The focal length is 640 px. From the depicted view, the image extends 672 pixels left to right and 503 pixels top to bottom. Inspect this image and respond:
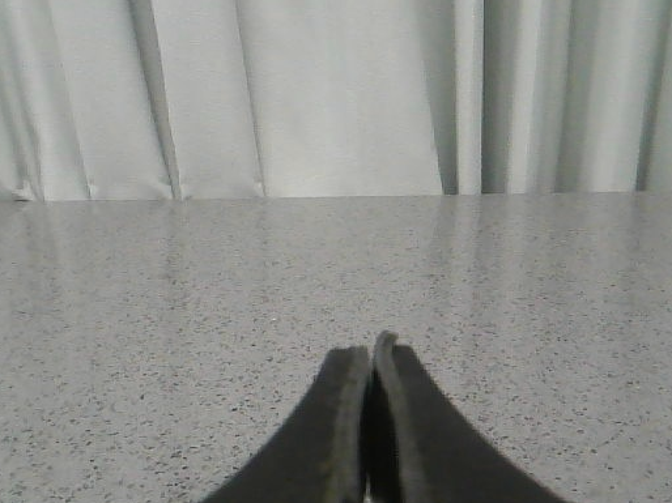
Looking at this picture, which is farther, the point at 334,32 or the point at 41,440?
the point at 334,32

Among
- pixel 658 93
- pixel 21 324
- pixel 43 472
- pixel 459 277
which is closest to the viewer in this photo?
pixel 43 472

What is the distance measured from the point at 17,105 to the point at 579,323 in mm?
588

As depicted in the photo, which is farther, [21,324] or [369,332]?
[21,324]

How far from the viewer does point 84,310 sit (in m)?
0.422

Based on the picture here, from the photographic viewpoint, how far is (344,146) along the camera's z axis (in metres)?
0.680

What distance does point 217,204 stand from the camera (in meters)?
0.674

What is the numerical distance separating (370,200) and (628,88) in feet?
0.972

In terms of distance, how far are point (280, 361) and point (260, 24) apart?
421mm

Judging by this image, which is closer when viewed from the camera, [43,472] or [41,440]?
[43,472]

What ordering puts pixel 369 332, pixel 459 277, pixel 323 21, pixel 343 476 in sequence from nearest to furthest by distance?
pixel 343 476 → pixel 369 332 → pixel 459 277 → pixel 323 21

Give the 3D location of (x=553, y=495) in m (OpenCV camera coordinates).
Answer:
(0.024, 0.027, 0.070)

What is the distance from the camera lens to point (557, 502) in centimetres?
6.9

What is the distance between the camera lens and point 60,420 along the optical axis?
304mm

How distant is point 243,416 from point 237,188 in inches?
16.67

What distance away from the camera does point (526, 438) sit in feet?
0.910

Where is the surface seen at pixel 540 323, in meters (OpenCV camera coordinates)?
(0.124, 0.044, 0.385)

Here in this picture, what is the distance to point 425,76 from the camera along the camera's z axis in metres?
0.661

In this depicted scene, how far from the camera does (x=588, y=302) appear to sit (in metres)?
0.415

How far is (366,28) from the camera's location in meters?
0.634

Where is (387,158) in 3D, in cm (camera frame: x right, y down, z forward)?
(5.5, -9.9, 68.2)

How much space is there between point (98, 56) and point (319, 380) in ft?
2.034

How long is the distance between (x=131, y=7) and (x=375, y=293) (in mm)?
397
